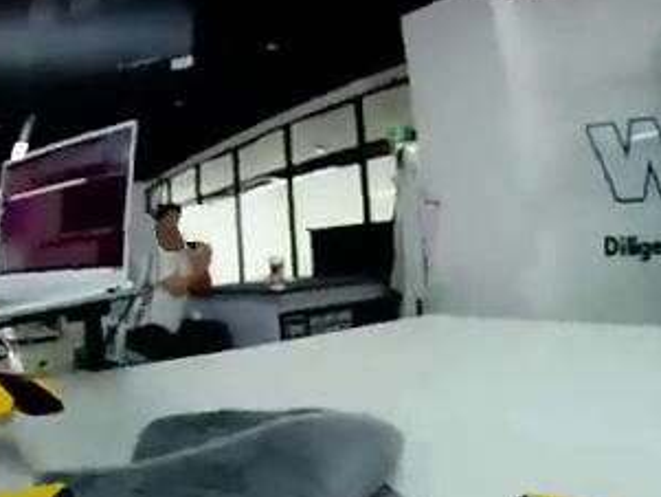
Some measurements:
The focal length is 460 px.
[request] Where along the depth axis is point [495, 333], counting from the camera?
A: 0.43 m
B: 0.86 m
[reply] B: 0.86 m
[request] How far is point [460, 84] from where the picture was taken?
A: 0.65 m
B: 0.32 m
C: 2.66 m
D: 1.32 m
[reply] C: 2.66 m
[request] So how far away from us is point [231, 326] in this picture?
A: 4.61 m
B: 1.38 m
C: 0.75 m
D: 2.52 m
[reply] D: 2.52 m
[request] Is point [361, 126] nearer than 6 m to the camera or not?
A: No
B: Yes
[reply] B: Yes
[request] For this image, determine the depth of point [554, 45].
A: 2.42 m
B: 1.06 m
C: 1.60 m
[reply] A: 2.42 m
